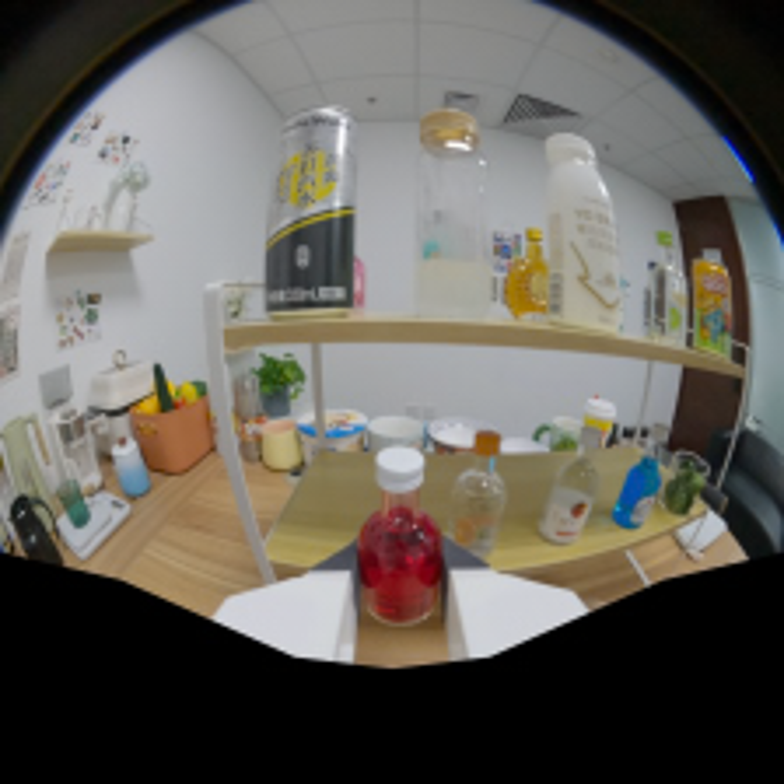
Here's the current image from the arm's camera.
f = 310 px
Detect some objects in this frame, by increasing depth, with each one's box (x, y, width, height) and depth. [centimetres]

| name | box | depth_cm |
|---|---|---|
| white bottle | [546, 133, 77, 199] | 14.1 |
| black and yellow can | [266, 105, 91, 213] | 14.3 |
| clear glass jar | [416, 108, 78, 210] | 15.2 |
| clear glass bottle | [448, 430, 60, 130] | 18.5 |
| clear glass bottle | [539, 427, 59, 119] | 18.8 |
| blue bottle | [612, 455, 50, 73] | 19.1 |
| small amber bottle | [504, 228, 46, 94] | 25.6 |
| orange basket | [130, 396, 84, 76] | 51.6 |
| green potted plant | [252, 354, 56, 62] | 135.3 |

